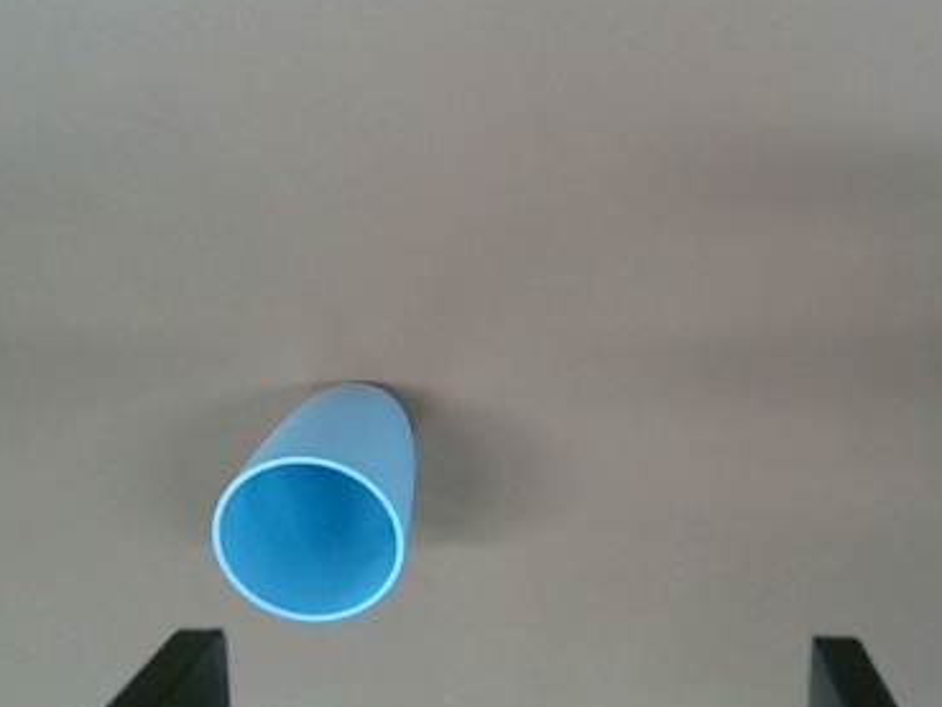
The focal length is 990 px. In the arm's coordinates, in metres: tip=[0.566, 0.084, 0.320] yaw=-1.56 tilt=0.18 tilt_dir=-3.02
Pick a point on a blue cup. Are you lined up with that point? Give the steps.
Blue cup: at (312, 524)
Going straight down, the gripper lands at: (549, 227)
Error right in the image ≈ -0.115 m
Error up in the image ≈ -0.133 m
Image right, in the arm's axes = (cos(yaw), sin(yaw)) = (cos(-1.56), sin(-1.56)) = (0.011, -1.000)
Image up, in the arm's axes = (-sin(yaw), cos(yaw)) = (1.000, 0.011)
Move = error right * image right + error up * image up = -0.115 * (0.011, -1.000) + (-0.133) * (1.000, 0.011) = (-0.134, 0.114) m
Target = tip + move = (0.566, 0.084) + (-0.134, 0.114) = (0.432, 0.198) m
Length of the move = sqrt((-0.134)^2 + 0.114^2) = 0.176 m
Lined up (within 0.02 m)? 0.176 >= 0.02, so no
